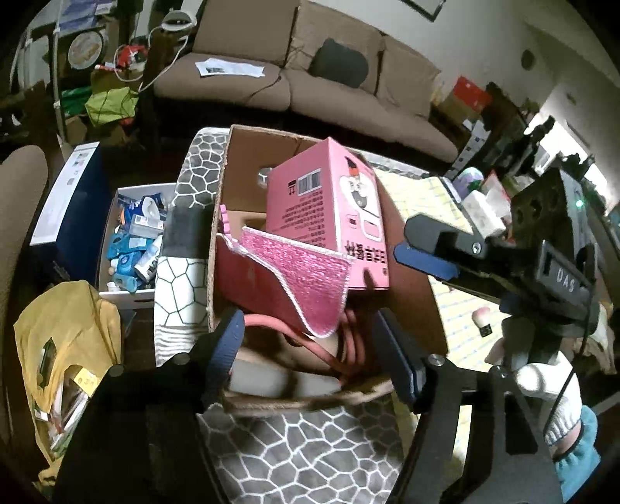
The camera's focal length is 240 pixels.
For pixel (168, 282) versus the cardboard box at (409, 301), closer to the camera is the cardboard box at (409, 301).
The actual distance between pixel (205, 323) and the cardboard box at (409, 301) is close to 23.5 cm.
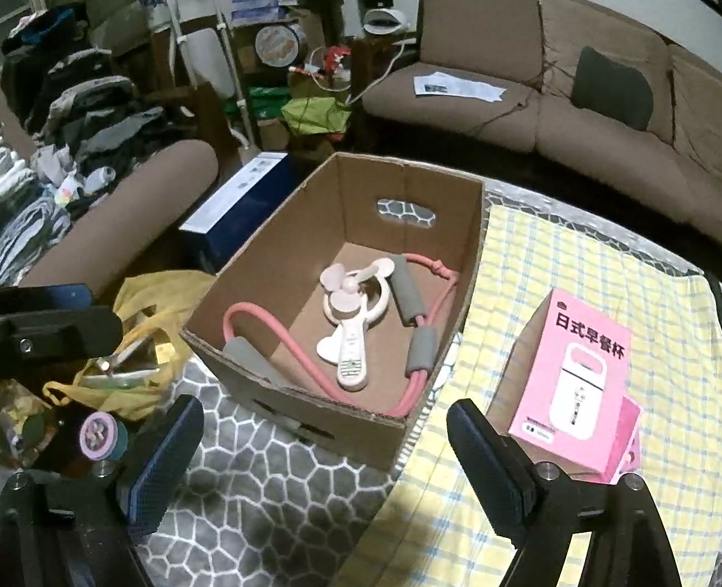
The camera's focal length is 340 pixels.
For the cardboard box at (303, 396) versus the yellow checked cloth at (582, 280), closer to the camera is the cardboard box.
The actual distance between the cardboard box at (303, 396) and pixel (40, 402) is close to 84.6 cm.
